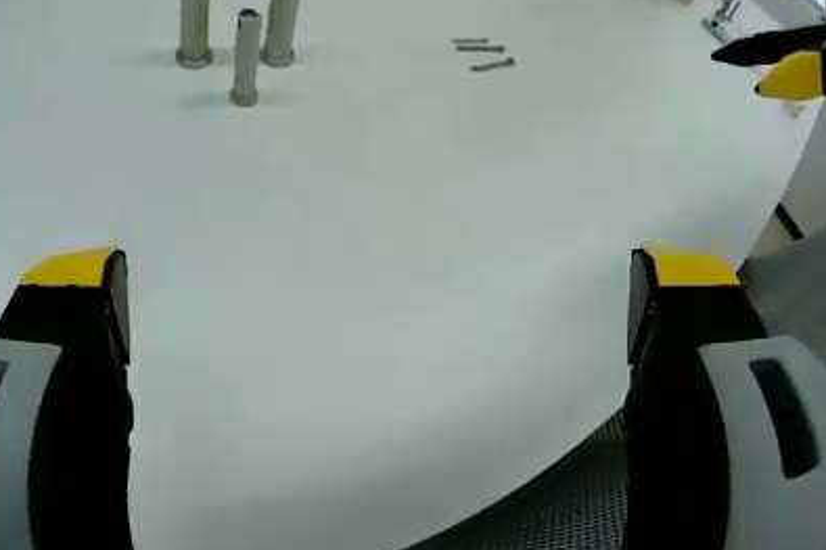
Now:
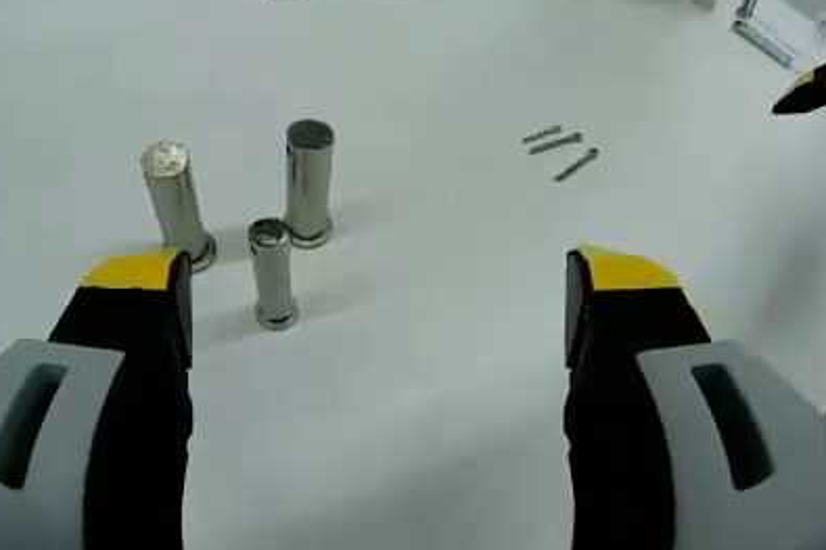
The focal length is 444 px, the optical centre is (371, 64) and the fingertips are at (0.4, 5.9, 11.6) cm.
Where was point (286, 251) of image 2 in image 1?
[258, 53]
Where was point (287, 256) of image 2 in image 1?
[258, 58]
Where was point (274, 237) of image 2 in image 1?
[253, 21]
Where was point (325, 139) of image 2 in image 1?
out of view
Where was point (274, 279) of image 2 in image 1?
[245, 62]
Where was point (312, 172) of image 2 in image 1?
[285, 11]
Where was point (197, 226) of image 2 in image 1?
[204, 42]
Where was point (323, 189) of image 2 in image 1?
[290, 24]
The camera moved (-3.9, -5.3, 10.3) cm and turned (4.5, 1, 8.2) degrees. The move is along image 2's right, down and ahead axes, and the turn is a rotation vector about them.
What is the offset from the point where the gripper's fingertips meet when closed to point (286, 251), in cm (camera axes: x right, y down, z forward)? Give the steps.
Match in image 1: (258, 53)
Lens distortion: too large to triangulate
Estimated depth ≈ 14.0 cm
Right of the camera ≈ -2.9 cm
Down from the camera ≈ 6.4 cm
From the fingertips = (right, down, depth) - fingertips = (-2.9, 6.4, 14.0) - (0.4, 5.9, 11.6) = (-3.3, 0.5, 2.4) cm
If I closed now, would that point be between the fingertips? no
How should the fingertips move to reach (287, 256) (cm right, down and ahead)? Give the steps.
Match in image 1: (258, 58)
Lens distortion: too large to triangulate
Estimated depth ≈ 14.1 cm
Right of the camera ≈ -2.9 cm
Down from the camera ≈ 6.6 cm
From the fingertips = (right, down, depth) - fingertips = (-2.9, 6.6, 14.1) - (0.4, 5.9, 11.6) = (-3.3, 0.7, 2.5) cm
If I closed now, would that point be between the fingertips? no
